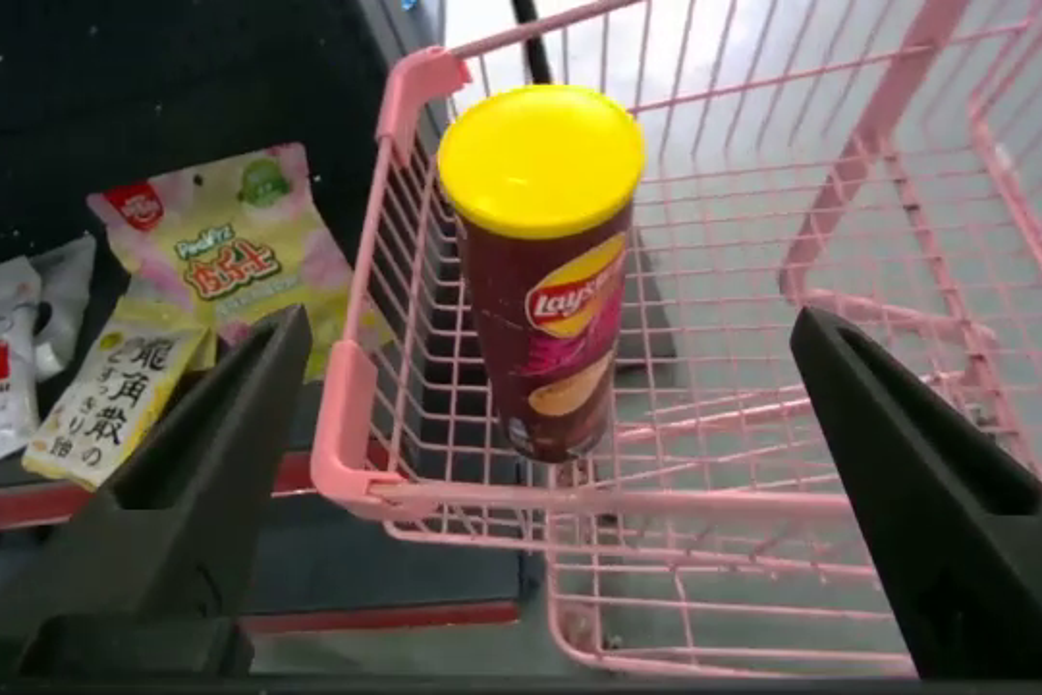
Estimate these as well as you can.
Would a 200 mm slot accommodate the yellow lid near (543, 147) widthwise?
Yes
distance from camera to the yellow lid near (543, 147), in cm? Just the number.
21
